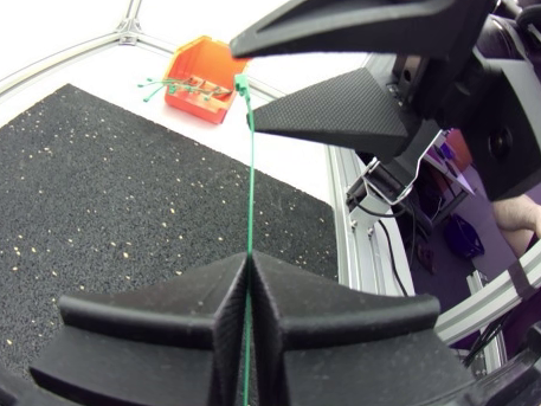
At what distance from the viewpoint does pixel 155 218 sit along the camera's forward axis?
313mm

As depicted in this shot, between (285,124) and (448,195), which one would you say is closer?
(285,124)

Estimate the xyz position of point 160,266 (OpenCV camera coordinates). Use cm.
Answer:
(-12.1, 7.3, 27.6)

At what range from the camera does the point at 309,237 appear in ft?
1.397

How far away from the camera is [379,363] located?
0.034 m

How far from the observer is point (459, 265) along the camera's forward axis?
86.59 inches

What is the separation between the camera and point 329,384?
0.032 metres

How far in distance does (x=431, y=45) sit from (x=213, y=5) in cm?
75.1

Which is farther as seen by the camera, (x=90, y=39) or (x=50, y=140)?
(x=90, y=39)

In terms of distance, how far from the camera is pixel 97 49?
52.0 cm

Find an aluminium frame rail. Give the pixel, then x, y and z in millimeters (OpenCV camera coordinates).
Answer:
[358,268], at (139, 103, 400)

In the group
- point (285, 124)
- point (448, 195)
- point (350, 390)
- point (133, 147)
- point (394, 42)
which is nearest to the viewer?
point (350, 390)

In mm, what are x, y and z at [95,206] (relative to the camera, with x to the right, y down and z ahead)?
(-211, 8, 276)

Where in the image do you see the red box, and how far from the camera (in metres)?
(203, 78), 0.628 metres

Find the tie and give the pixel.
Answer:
[250,194]

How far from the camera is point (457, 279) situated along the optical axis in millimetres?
1992

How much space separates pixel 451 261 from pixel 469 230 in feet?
1.484

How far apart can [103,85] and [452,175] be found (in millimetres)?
1951

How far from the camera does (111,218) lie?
0.919 feet

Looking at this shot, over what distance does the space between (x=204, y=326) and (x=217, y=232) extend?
31.2 cm
